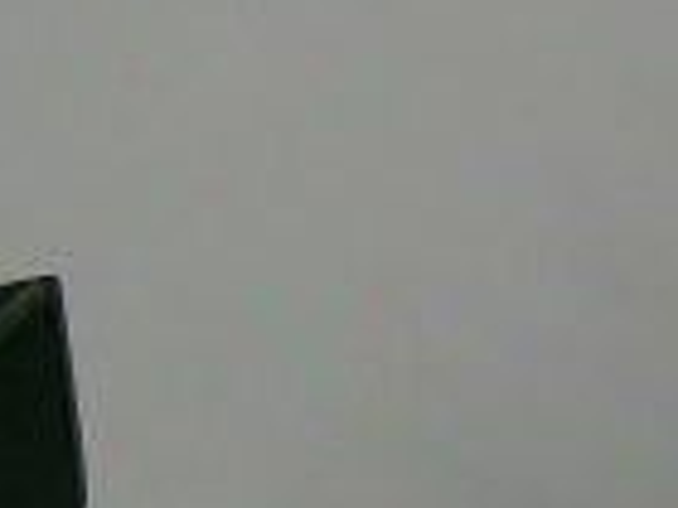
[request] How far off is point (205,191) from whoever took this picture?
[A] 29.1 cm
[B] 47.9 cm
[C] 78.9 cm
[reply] A
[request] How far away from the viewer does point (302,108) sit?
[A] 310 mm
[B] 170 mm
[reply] A
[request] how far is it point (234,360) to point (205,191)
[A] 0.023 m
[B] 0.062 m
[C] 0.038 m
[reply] B
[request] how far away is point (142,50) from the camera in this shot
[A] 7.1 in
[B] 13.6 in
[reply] B
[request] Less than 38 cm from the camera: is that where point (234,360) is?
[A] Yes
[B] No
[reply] A
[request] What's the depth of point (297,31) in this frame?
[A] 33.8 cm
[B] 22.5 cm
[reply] A
